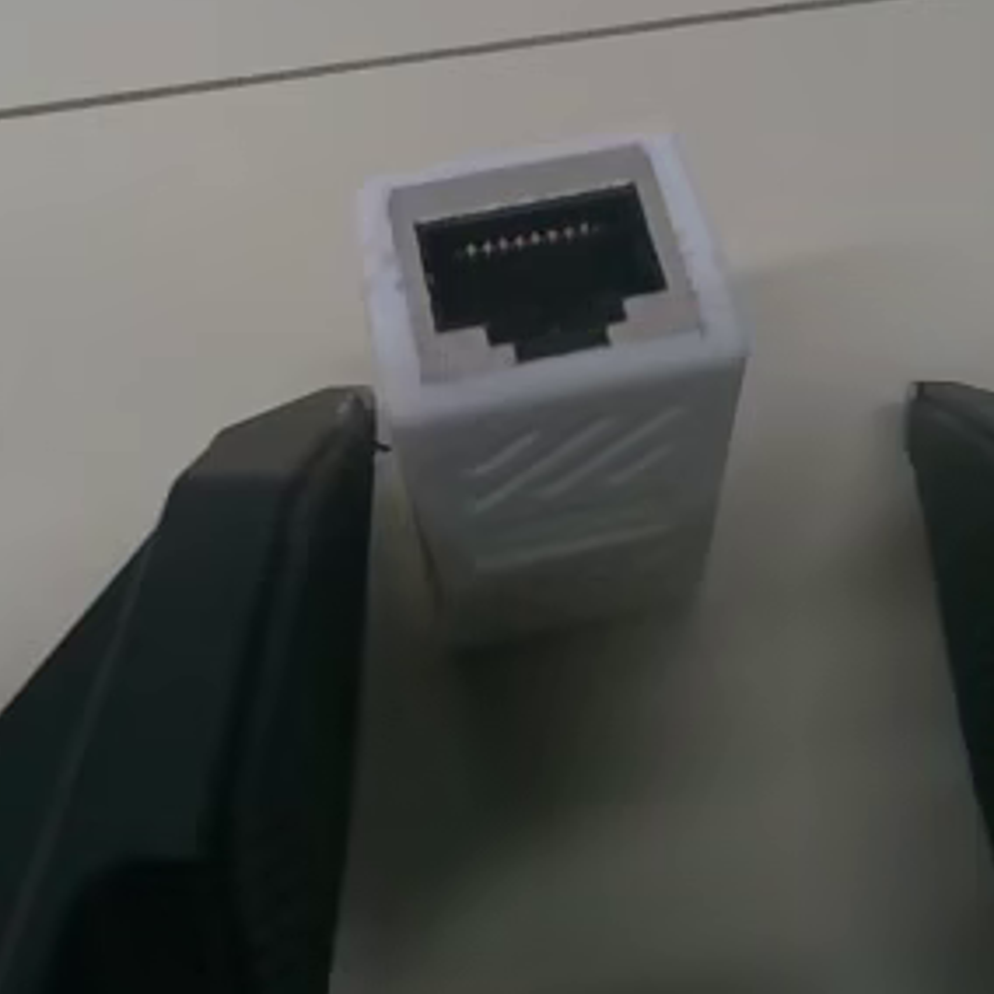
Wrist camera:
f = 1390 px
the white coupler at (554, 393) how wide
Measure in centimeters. My estimate is 2.1 cm.
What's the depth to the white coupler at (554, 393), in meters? Approximately 0.081 m.
